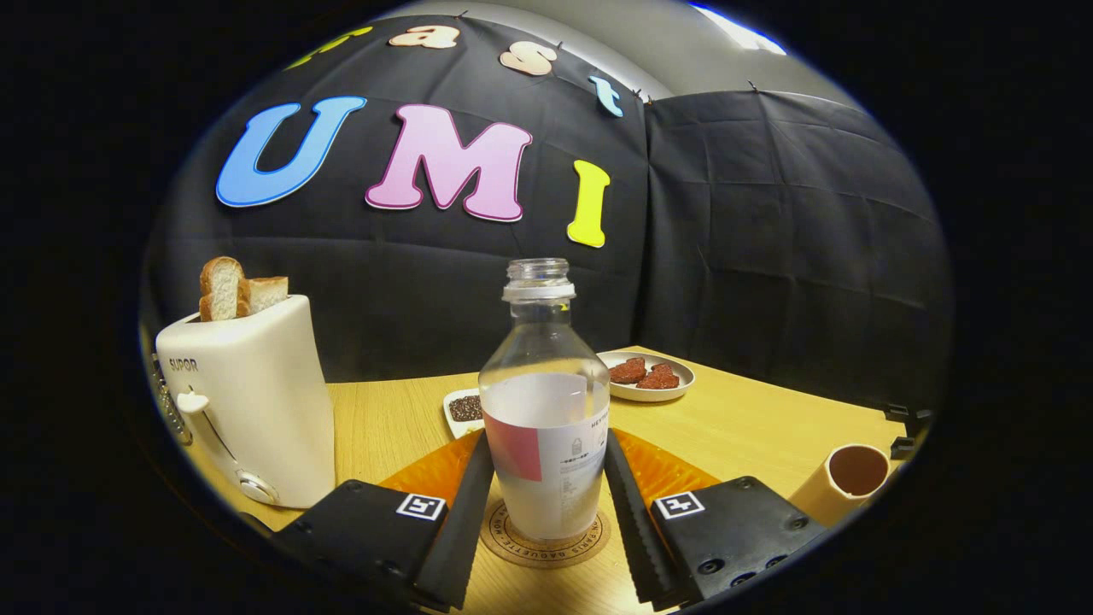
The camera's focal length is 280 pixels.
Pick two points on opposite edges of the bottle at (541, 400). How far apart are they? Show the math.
Actual size ≈ 5.5 cm
Edge pixels: (480, 400), (610, 400)
Apparent size = 610 − 480 = 130 px
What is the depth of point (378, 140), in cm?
34.7
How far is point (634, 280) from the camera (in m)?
1.042
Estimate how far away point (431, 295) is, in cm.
50.8
